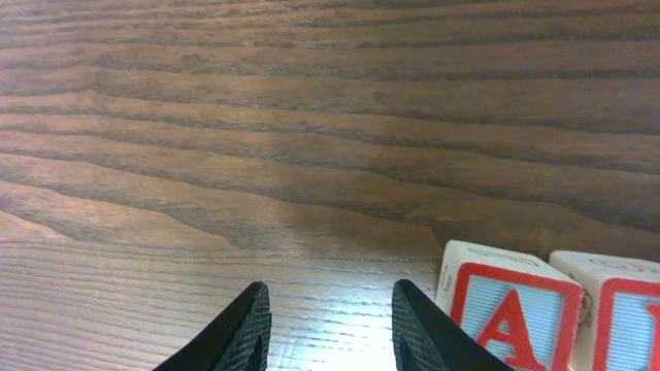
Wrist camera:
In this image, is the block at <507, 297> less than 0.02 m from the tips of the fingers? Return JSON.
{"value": false}
